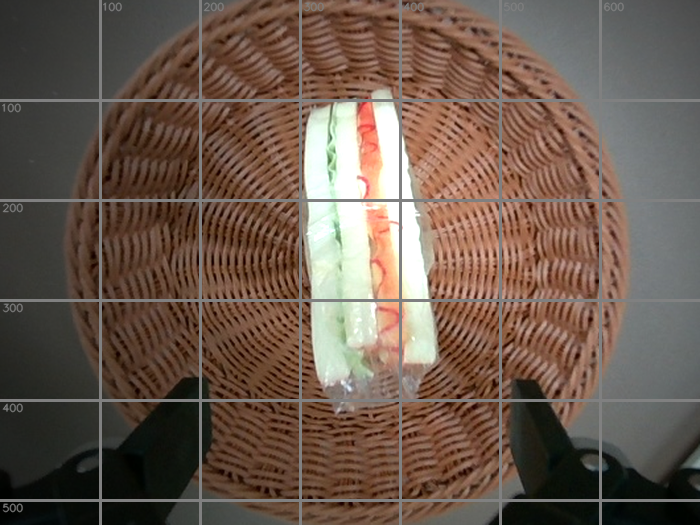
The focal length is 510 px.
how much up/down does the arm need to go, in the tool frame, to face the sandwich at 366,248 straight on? up: 33 millimeters
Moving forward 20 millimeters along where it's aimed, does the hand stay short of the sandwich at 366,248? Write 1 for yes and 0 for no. 1
